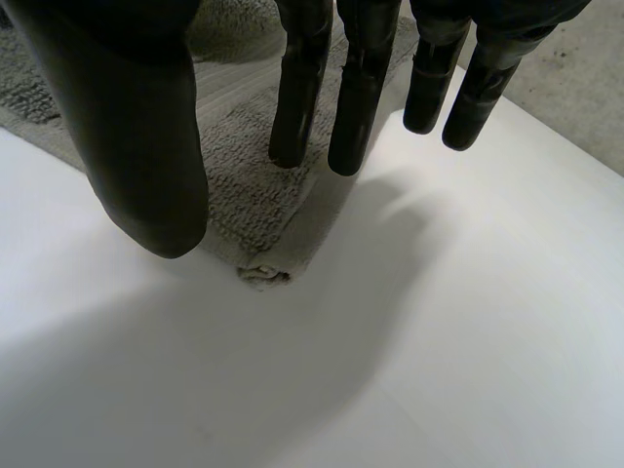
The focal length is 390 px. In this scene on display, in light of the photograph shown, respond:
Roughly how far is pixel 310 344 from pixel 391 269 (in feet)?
0.189

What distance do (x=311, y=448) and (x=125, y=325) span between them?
5.8cm

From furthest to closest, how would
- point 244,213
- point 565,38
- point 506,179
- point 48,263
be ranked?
point 565,38
point 506,179
point 244,213
point 48,263

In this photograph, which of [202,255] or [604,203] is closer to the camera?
[202,255]

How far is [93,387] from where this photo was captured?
0.088 metres

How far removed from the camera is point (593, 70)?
47.9 cm

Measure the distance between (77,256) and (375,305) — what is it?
99 millimetres

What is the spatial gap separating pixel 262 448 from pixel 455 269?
12.3 centimetres

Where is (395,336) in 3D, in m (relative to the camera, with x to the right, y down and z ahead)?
(0.031, 0.037, 0.135)

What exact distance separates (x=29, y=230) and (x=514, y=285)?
20.1 cm

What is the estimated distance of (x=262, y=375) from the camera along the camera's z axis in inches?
4.13

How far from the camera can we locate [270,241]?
0.141 metres

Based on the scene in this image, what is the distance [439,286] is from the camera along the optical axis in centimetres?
16.6

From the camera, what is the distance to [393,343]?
132 mm

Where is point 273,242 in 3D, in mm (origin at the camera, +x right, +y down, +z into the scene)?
(-13, 4, 141)

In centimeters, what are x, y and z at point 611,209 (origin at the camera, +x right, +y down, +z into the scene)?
(28.8, -2.1, 36.1)

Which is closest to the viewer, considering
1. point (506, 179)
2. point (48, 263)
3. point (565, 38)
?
point (48, 263)

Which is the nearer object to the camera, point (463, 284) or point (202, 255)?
point (202, 255)

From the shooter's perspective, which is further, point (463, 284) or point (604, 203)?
point (604, 203)

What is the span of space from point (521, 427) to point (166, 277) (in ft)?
0.416

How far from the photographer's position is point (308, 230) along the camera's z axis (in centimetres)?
15.3

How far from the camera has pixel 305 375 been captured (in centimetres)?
11.0

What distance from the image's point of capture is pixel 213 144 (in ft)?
0.548
